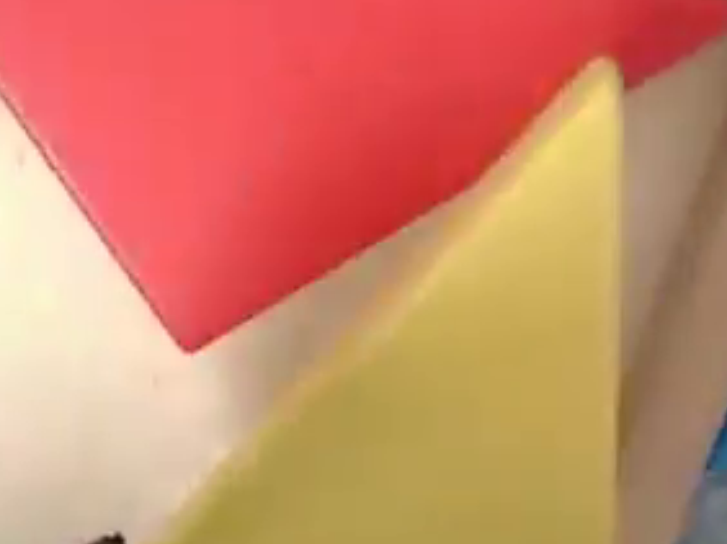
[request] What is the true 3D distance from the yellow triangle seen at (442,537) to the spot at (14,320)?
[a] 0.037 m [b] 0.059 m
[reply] [b]
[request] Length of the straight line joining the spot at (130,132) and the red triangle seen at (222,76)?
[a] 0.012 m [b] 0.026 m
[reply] [a]
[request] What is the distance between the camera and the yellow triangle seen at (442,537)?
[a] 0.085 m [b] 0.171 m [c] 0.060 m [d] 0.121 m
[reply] [d]
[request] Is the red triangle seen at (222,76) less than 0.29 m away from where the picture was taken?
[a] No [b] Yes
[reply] [b]
